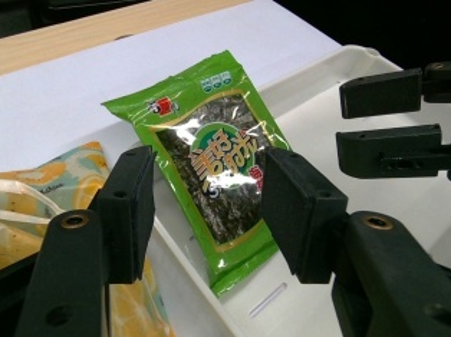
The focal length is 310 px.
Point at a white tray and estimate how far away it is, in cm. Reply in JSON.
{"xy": [425, 202], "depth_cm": 27.3}
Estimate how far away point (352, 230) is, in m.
0.071
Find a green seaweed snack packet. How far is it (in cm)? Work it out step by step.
Location: (200, 116)
Opposite edges: (169, 78), (272, 254)
Apparent size = √((272 - 169)² + (254 - 78)²) = 204 px
True size ≈ 14.7 cm
Distance from the camera = focal length × true size / apparent size = 310 × 14.7 / 204 = 22.3 cm
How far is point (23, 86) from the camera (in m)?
0.297
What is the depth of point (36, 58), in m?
0.349
